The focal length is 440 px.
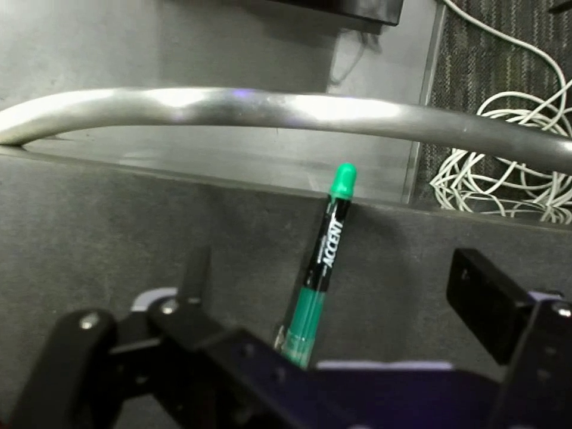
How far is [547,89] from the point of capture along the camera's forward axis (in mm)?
1142

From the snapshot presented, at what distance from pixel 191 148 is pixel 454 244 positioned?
34.85 inches

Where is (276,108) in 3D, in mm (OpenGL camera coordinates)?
(-6, 65, -269)

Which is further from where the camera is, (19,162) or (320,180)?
(320,180)

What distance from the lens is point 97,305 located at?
191 mm

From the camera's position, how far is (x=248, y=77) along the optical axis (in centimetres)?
101.9

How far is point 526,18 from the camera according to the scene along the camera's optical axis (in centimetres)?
111.3

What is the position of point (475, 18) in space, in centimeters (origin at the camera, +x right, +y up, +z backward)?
(45.1, 47.1, -108.9)

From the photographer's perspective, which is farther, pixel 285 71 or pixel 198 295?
pixel 285 71

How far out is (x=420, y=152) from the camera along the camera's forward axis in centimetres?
109.6

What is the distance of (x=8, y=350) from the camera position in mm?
188

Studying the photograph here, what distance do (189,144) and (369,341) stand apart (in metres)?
0.884

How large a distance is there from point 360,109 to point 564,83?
1102mm

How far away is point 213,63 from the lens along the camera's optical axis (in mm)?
1002

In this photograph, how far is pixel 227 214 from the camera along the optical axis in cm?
19.3

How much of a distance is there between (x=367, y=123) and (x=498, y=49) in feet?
3.302

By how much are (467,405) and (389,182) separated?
3.441 ft

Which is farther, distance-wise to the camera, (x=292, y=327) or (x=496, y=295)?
(x=292, y=327)

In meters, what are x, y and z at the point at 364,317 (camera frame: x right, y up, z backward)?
(0.036, -0.048, -0.208)

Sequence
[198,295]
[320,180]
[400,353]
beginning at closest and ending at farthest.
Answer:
[198,295]
[400,353]
[320,180]

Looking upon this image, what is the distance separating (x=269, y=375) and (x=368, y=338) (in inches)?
5.37

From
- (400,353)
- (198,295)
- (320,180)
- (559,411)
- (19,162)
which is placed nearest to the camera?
(559,411)

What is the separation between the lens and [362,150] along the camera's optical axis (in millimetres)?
1083
